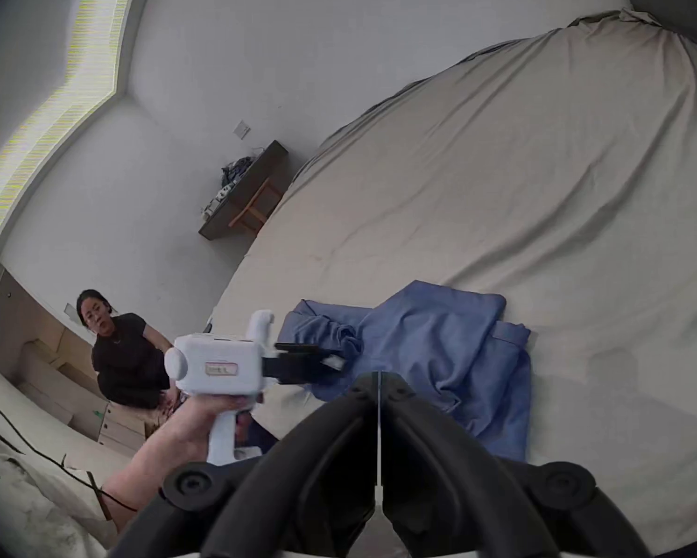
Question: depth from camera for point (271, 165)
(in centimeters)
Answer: Close to 171.2 cm.

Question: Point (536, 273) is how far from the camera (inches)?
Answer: Maybe 10.3 in.

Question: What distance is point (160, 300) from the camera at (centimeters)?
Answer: It's roughly 194.7 cm from the lens.

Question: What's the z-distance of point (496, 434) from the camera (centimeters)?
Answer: Close to 19.4 cm.

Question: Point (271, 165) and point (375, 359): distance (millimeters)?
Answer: 1731 mm

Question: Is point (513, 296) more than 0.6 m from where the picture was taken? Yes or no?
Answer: no

